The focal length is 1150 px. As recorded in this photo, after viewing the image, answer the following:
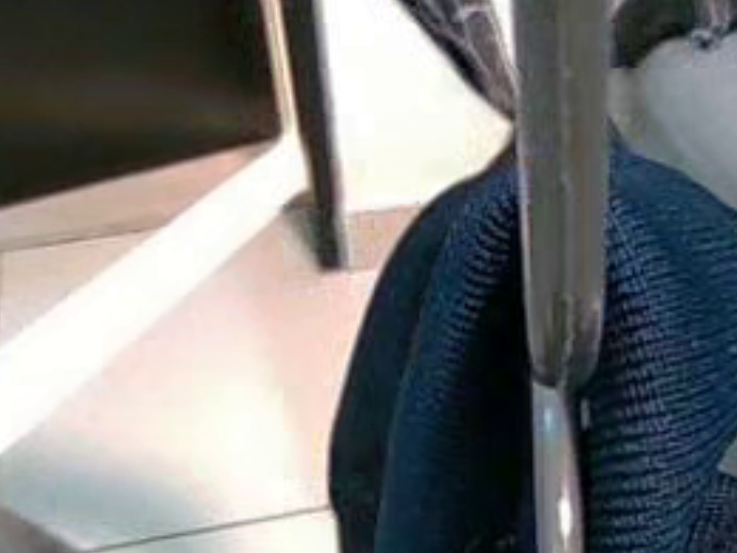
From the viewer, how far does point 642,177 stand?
0.377ft

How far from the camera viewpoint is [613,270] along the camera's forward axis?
3.44 inches

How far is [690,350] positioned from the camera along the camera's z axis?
92 millimetres

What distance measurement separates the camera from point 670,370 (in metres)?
0.09

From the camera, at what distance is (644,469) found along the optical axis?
8.5 centimetres

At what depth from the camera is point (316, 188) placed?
1334mm

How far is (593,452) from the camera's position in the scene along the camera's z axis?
3.39 inches

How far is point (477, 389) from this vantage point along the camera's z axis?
9.7cm

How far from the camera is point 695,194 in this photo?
4.55 inches
